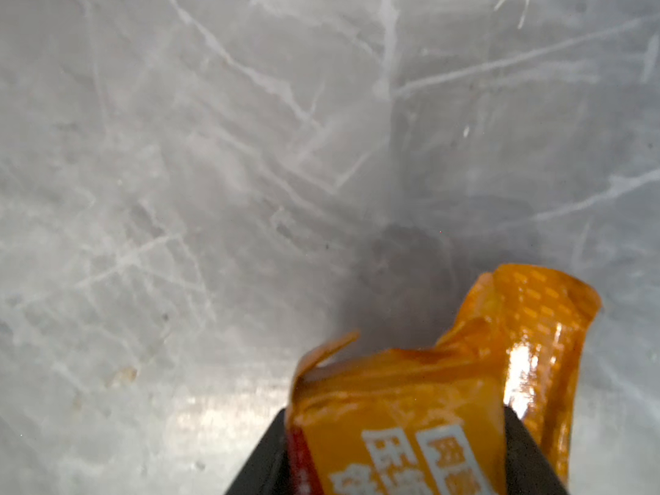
pixel [415, 273] further from lens than the small orange packet located at [395, 448]
Write 1 for yes and 0 for no.
1
Check whether the distance from the camera to pixel [207, 184] exceeds 3 inches. Write 1 for yes and 0 for no.
1
What's the camera's distance to pixel [227, 97]?
About 4.3 inches.
Given pixel [11, 325] and pixel [219, 124], return the one farther from the camera.
Pixel [11, 325].
what is distance between the small orange packet located at [395, 448] and pixel [415, 273]
About 1.7 inches.
Camera distance of pixel [394, 274]?
About 4.3 inches.
Give me the depth of pixel [306, 111].
About 4.2 inches.
